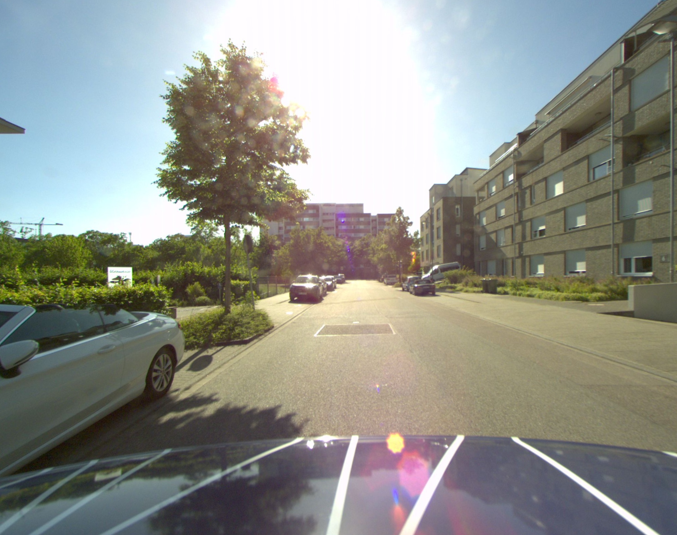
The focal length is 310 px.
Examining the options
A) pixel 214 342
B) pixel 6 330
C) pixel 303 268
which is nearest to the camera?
pixel 6 330

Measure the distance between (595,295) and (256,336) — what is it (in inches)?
652

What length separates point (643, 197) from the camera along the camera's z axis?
15.5 meters

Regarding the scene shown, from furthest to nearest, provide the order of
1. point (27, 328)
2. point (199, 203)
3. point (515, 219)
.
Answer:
1. point (515, 219)
2. point (199, 203)
3. point (27, 328)

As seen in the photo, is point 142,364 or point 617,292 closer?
point 142,364

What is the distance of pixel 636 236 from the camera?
1573cm

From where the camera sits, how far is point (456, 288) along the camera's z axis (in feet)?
98.5

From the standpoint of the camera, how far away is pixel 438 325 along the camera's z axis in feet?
34.1

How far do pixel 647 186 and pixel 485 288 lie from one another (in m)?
10.4

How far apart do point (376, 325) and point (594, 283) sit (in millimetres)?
15440

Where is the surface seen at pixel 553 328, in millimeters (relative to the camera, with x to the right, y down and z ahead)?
(6633, 1870, 9158)

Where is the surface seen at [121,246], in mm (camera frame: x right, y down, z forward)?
(-48597, -4599, 73303)

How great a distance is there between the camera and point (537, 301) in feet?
55.1

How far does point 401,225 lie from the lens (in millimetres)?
38364

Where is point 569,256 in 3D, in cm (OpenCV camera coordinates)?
(1635, -77, 2115)

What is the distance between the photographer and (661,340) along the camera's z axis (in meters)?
7.02

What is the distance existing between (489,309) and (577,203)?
12.5m

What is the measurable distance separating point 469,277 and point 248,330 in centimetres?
2487

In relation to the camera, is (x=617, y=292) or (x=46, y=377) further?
(x=617, y=292)

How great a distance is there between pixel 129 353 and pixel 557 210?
2676 centimetres

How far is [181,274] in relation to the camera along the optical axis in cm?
1990

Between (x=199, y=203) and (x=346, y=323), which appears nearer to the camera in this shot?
(x=199, y=203)

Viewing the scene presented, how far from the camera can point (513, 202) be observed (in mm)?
28930
